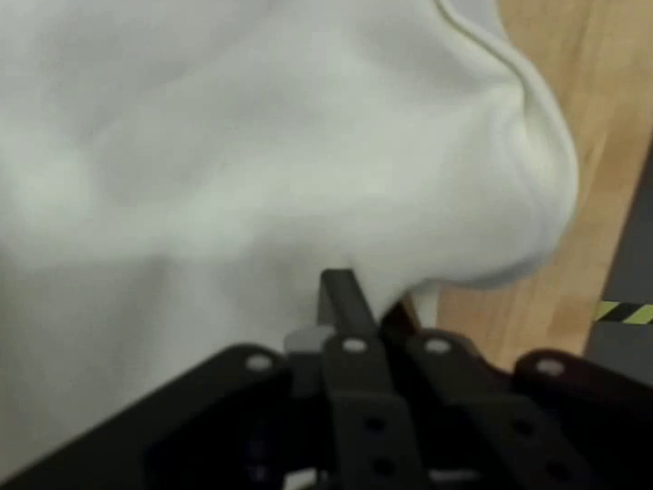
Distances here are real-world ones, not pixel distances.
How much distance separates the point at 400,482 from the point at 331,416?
0.055 ft

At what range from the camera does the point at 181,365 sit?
193 mm

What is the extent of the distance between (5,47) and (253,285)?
0.307 ft

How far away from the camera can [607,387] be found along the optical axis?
121 millimetres

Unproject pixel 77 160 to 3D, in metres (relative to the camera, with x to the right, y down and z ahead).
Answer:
(-0.071, -0.024, 0.184)

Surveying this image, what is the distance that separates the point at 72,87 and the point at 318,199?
0.076 m

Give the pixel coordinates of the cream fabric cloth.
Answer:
[37, 188]

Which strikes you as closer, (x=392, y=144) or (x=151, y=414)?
(x=151, y=414)

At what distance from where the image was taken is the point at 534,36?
219 mm

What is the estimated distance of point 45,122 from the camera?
18.0 centimetres

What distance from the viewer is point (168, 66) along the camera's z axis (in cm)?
18.3

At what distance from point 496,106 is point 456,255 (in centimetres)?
4.1

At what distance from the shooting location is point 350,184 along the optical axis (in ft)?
0.613

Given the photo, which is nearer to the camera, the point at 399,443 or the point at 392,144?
the point at 399,443

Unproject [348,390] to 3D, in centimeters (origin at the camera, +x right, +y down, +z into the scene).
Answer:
(0.3, 2.3, 10.8)

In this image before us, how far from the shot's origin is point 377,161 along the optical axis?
0.614 feet

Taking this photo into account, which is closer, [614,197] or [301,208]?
[301,208]

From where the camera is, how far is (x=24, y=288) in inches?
7.18
